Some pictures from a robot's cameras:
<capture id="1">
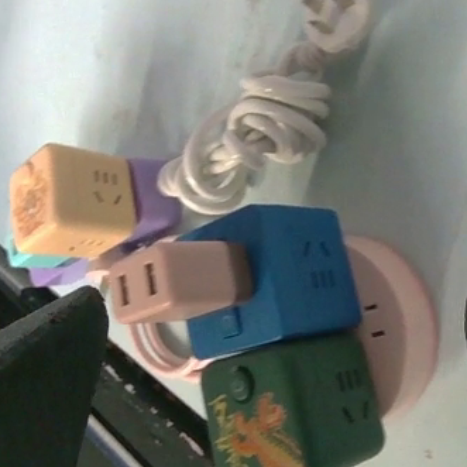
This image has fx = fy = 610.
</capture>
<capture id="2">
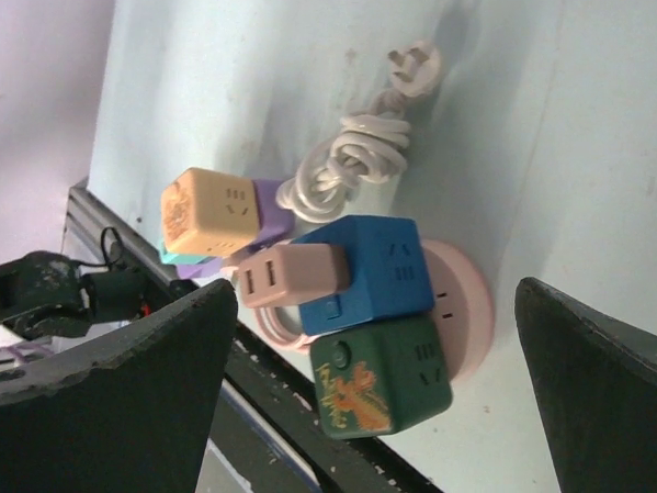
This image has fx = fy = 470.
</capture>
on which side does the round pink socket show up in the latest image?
right
